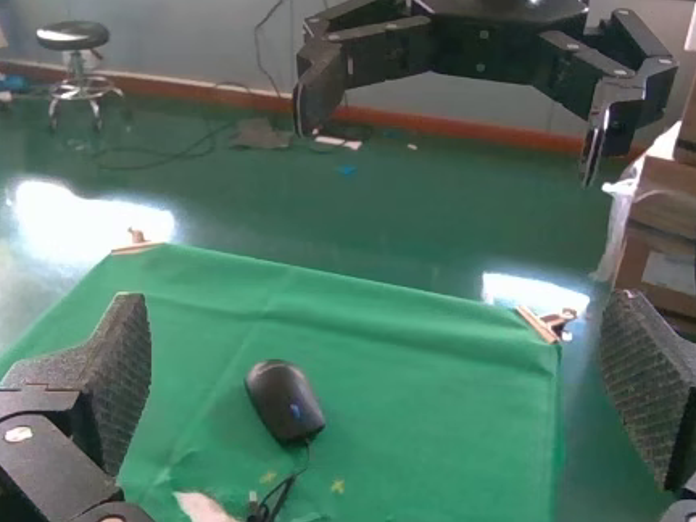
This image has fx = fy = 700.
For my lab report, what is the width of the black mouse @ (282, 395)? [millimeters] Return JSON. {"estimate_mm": 59}
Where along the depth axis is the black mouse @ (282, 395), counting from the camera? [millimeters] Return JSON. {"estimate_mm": 692}
